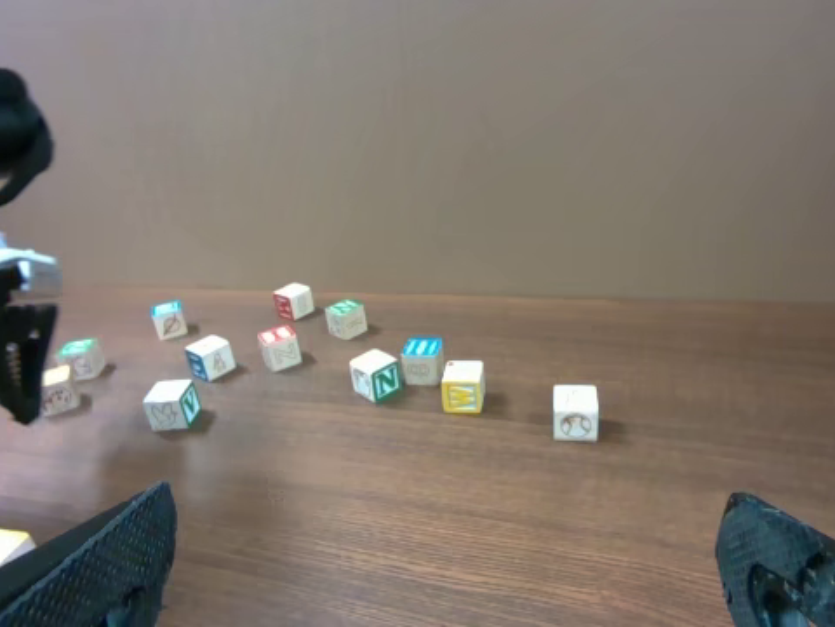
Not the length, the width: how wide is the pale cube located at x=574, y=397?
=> 1.2 in.
